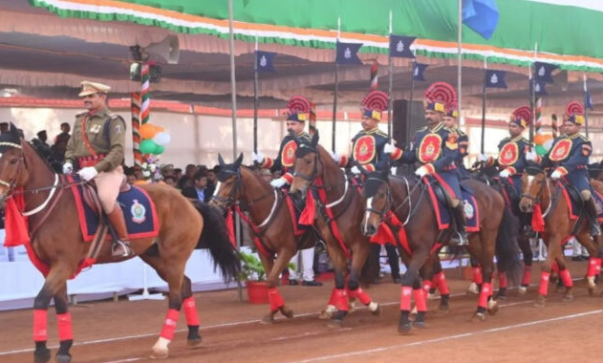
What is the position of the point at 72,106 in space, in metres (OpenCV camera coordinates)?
(-5.15, -1.68, 23.59)

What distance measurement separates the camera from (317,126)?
2885cm

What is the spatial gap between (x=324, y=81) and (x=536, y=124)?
15.4ft

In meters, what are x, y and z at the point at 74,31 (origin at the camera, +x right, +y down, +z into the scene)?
(-3.24, -2.14, 14.94)

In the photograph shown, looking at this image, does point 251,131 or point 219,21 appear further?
point 251,131

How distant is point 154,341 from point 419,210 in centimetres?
344

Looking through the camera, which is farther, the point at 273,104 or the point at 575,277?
the point at 273,104

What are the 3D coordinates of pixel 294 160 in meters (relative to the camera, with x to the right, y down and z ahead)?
(-0.08, -0.25, 12.67)

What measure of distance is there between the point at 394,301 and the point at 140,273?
13.0ft

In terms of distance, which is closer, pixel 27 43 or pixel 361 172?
pixel 361 172

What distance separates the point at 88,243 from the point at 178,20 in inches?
228

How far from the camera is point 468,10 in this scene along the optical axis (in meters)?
19.5

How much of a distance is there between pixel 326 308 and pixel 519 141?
4.23m

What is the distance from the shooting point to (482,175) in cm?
1673

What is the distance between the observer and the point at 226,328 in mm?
12974

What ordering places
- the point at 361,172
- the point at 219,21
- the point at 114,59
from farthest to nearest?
the point at 114,59, the point at 219,21, the point at 361,172

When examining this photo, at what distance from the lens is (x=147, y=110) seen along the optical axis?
1646 cm

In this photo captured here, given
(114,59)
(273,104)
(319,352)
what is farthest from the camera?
(273,104)

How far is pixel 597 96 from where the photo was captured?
30.0 m

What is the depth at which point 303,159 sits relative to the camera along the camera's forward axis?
12.6 metres

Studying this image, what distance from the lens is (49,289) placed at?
32.3ft

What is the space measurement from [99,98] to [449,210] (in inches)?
182

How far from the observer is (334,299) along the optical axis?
1347 centimetres
